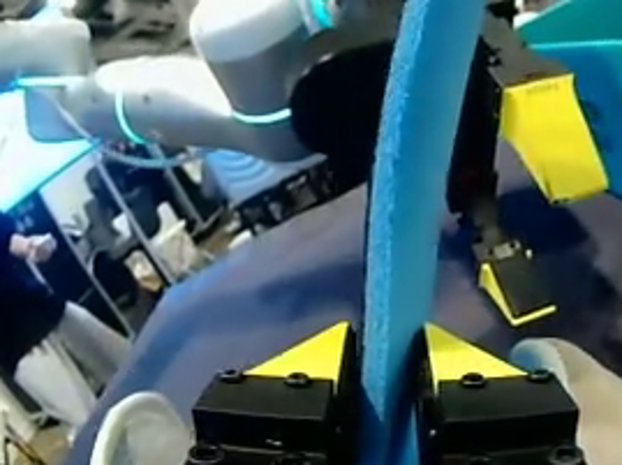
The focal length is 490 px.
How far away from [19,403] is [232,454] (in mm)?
3573

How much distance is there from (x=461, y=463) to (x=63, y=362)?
1.831m

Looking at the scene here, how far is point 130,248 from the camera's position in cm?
364.5

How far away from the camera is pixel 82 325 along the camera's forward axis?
5.543ft

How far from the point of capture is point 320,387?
92 millimetres

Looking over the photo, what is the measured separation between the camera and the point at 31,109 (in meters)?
0.552

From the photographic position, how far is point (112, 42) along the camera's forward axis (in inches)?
278.45

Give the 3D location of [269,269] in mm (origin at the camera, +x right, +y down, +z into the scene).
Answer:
(-62, 55, 719)

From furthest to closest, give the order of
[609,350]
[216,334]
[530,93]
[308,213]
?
1. [308,213]
2. [216,334]
3. [609,350]
4. [530,93]

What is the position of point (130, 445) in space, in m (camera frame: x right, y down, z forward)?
(-0.052, 0.061, 0.122)

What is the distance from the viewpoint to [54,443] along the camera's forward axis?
100.67 inches

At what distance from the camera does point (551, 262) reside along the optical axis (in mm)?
338

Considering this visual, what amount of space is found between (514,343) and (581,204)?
163 mm

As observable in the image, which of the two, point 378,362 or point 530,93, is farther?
point 530,93

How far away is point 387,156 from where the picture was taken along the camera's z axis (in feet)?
0.292

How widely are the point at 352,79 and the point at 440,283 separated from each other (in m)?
0.237

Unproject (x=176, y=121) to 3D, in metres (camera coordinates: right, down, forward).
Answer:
(-0.138, -0.107, 0.471)

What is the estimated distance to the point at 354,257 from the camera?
1.879 feet

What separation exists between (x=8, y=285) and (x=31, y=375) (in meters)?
0.329

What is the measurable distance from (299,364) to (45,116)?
1.938 ft

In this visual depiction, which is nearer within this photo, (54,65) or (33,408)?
(54,65)

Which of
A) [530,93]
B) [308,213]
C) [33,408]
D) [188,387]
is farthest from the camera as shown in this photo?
[33,408]

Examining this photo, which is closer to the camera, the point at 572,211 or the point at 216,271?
the point at 572,211
